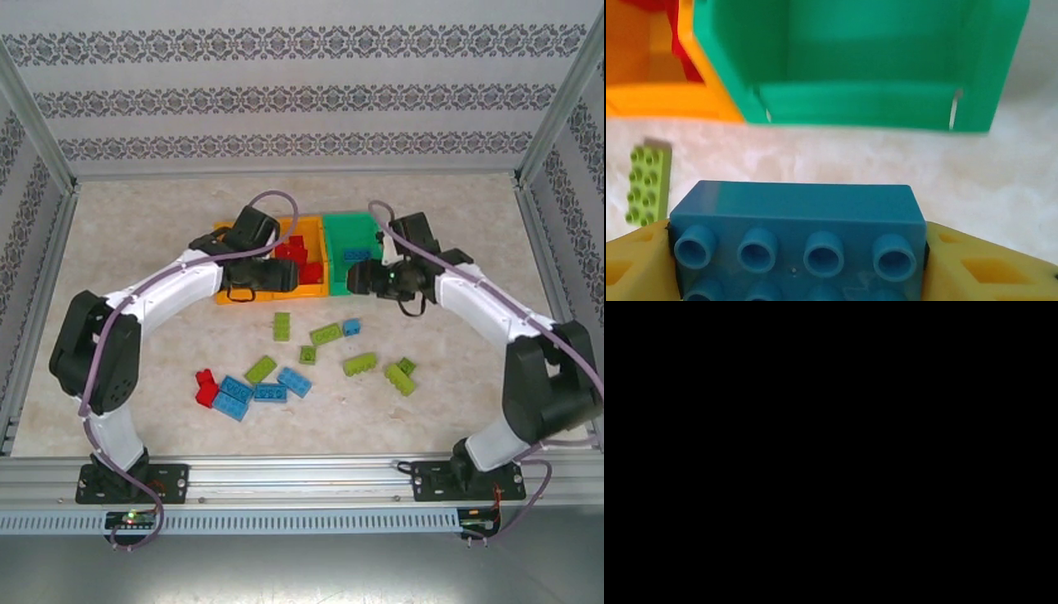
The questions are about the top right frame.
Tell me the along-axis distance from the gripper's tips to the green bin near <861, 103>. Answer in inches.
~2.7 in.
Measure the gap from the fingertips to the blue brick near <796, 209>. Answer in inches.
~0.7 in.
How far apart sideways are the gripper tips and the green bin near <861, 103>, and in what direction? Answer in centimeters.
Right by 3.0 cm.
